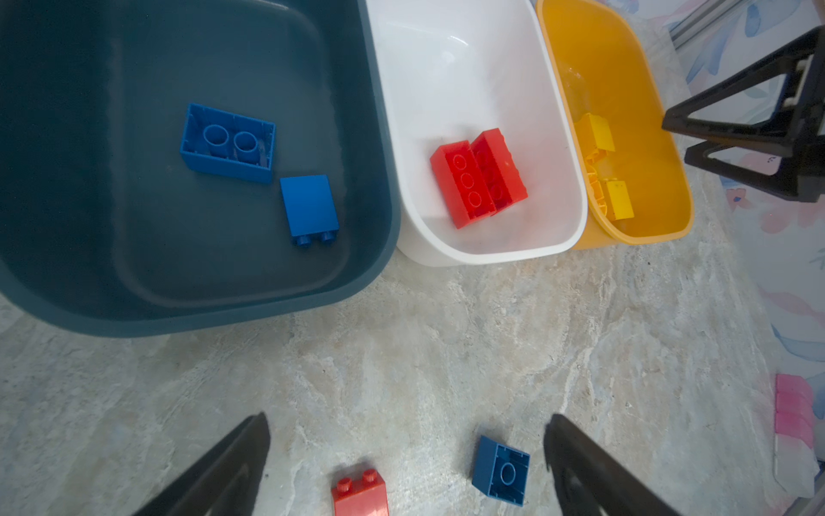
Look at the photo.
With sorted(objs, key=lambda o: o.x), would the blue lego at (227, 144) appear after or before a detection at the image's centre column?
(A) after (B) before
B
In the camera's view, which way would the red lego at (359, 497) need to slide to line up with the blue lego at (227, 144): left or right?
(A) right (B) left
B
